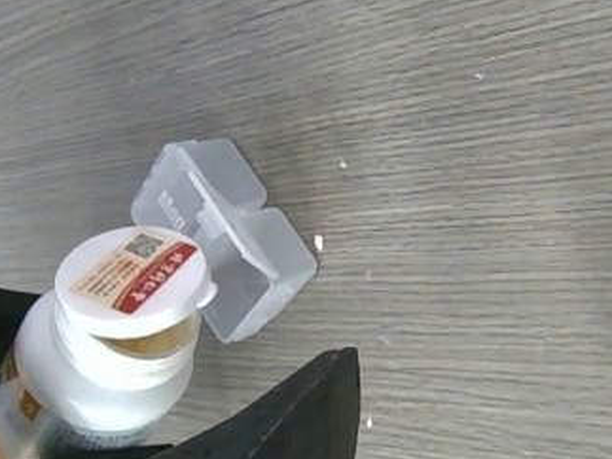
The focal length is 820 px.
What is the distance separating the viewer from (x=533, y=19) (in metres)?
0.20

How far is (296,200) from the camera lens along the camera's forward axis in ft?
0.89

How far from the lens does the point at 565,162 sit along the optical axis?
199 mm

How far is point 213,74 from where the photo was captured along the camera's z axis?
0.929 feet

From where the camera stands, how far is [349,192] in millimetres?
253

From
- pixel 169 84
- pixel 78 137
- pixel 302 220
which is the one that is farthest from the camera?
pixel 78 137

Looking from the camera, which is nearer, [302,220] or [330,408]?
[330,408]

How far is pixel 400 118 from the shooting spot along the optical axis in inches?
9.15

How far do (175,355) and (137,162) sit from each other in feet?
0.34

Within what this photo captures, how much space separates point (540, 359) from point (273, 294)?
3.43 inches

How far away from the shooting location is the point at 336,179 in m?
0.26

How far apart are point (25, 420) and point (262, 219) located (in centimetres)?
9.0

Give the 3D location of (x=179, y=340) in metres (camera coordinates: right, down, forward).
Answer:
(-0.034, 0.031, 0.242)

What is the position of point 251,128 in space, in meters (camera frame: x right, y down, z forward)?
(-0.016, -0.032, 0.277)

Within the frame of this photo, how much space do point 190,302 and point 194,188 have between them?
0.05 meters

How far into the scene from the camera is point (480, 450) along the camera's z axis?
24.1 cm

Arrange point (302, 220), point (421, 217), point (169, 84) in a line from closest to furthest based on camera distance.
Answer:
point (421, 217), point (302, 220), point (169, 84)

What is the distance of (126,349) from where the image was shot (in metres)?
0.24

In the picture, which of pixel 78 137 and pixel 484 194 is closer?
pixel 484 194

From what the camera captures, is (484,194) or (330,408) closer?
(330,408)

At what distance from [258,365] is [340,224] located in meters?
0.07

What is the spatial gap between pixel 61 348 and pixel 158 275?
34 mm

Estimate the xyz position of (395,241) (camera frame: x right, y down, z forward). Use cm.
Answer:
(2.7, 0.4, 24.5)
